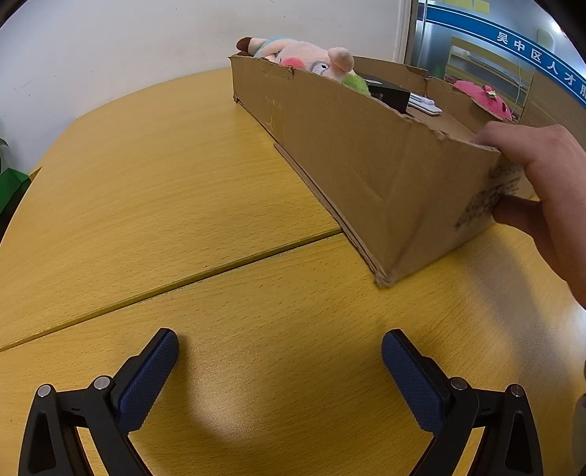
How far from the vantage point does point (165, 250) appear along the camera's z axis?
0.144 m

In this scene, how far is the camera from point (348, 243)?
155mm

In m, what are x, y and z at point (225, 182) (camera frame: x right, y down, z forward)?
(-0.055, -0.046, 0.190)

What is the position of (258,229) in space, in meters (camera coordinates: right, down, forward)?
(-0.023, -0.005, 0.158)

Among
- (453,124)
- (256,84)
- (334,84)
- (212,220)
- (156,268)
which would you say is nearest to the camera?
(334,84)

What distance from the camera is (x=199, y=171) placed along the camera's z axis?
20.0cm

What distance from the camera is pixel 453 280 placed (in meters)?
0.140

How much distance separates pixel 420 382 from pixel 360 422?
41mm

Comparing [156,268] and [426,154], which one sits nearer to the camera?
[426,154]

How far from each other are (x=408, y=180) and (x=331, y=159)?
0.063m

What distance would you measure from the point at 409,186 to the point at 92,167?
0.337m

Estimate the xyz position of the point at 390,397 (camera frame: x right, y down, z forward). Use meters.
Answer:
(0.049, 0.077, 0.094)

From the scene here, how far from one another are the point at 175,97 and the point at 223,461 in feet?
1.838

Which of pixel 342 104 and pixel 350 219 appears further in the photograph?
pixel 350 219

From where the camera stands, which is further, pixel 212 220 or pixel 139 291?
pixel 212 220

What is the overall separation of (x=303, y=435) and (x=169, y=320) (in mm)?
91

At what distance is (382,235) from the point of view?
121mm

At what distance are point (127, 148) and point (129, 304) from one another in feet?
0.764

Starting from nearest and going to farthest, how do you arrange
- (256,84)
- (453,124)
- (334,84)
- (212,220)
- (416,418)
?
(416,418) < (334,84) < (212,220) < (256,84) < (453,124)

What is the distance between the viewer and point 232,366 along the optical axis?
10.3 cm

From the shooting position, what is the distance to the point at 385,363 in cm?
9.9

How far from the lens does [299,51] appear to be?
189 mm

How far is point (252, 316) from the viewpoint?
12.1cm
